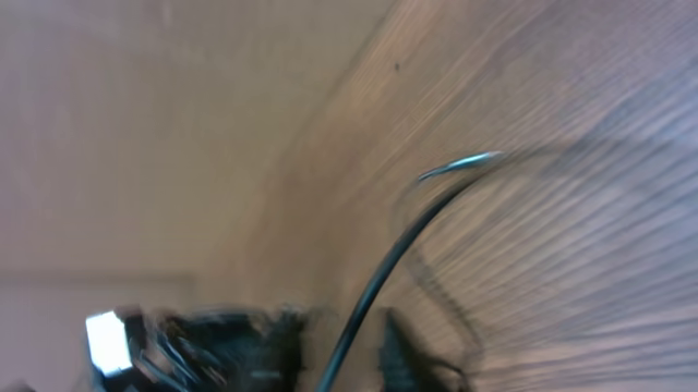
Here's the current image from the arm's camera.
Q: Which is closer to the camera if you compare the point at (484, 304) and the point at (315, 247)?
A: the point at (484, 304)
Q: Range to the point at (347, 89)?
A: around 18.6 in
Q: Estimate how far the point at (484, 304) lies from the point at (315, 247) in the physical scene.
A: around 10.3 in
